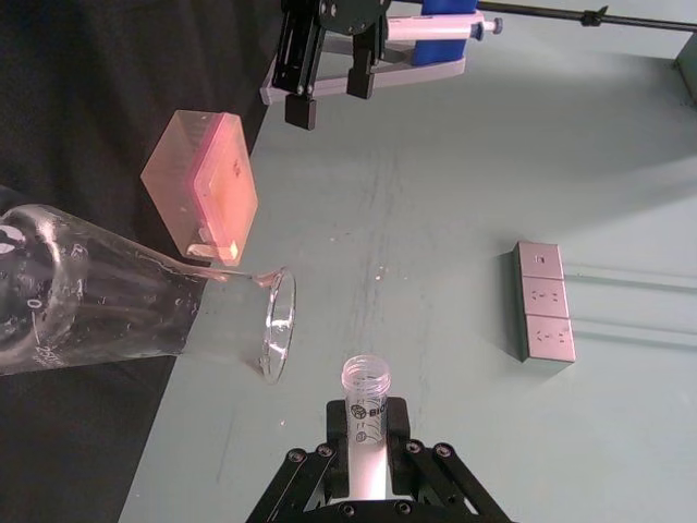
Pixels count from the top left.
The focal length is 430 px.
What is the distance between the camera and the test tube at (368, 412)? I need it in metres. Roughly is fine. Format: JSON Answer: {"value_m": 0.15}
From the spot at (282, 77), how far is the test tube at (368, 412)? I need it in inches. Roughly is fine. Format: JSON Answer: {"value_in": 7}
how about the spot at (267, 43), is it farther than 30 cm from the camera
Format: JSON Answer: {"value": true}
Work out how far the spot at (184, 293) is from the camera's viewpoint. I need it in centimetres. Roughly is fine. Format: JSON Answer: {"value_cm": 15}
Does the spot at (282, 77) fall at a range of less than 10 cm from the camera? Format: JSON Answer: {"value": false}
